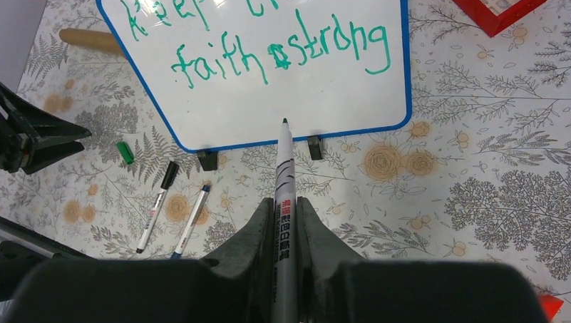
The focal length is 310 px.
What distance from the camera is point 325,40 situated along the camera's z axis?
0.975 ft

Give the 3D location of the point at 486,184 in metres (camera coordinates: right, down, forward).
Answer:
(0.210, 0.024, 0.318)

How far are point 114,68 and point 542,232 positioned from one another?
647 mm

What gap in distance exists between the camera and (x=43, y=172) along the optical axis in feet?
1.830

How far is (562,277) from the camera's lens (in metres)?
0.283

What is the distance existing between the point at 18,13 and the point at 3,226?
469mm

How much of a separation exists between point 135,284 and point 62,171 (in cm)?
63.4

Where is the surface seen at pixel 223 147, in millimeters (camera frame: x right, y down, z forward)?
(-82, -18, 410)

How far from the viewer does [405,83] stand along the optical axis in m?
0.307

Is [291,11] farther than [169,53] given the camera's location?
No

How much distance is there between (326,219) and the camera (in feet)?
1.207

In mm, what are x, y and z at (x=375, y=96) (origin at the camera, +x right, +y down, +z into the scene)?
(94, -68, 323)

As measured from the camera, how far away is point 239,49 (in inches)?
12.58

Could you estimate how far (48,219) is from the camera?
0.531 meters

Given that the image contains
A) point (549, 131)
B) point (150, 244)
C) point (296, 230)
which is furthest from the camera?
point (150, 244)

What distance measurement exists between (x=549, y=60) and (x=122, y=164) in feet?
1.893

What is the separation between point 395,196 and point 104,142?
467 millimetres

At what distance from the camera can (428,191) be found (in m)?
0.336

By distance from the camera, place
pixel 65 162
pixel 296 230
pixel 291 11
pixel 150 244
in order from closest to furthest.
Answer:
pixel 296 230, pixel 291 11, pixel 150 244, pixel 65 162

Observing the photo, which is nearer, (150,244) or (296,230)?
(296,230)

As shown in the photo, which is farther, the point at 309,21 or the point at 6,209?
the point at 6,209

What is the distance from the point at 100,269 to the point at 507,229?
36.8 centimetres

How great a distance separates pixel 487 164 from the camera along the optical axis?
0.321 m
